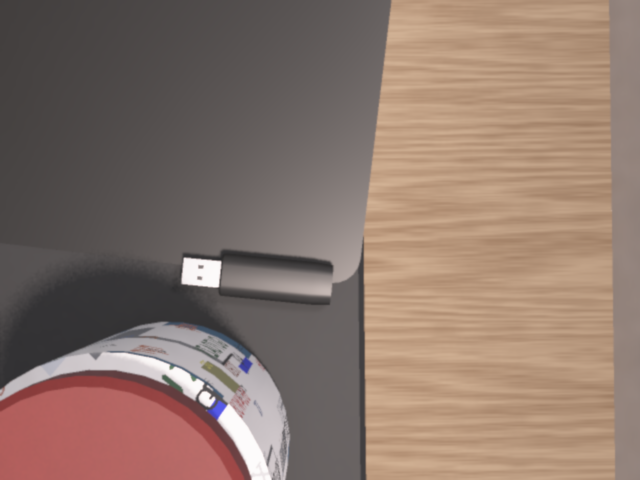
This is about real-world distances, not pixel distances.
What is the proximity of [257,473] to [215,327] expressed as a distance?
0.360ft

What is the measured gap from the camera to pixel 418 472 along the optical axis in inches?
46.81

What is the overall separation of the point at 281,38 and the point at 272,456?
0.474 feet

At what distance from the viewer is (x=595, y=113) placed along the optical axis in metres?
1.19

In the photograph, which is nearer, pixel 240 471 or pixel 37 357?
pixel 240 471

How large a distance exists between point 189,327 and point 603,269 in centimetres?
94.8

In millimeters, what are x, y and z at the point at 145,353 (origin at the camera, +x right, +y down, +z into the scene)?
(-40, 26, 236)

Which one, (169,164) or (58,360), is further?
(169,164)

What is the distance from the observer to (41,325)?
33.3 centimetres

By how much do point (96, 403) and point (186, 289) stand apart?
12.5 cm

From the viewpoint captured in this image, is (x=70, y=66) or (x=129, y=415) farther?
(x=70, y=66)

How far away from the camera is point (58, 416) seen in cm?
21.0

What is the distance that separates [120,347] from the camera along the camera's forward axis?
0.796 ft

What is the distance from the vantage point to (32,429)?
21.0 centimetres

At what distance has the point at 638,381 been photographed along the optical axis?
1.10m

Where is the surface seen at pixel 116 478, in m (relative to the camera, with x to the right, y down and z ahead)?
(-0.041, 0.048, 0.210)

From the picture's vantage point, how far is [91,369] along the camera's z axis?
22.7 centimetres

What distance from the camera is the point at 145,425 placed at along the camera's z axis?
0.21 metres

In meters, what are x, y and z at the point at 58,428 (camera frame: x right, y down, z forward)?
(-0.053, 0.038, 0.210)

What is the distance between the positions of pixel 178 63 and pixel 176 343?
0.11 meters

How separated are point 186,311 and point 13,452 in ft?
0.41
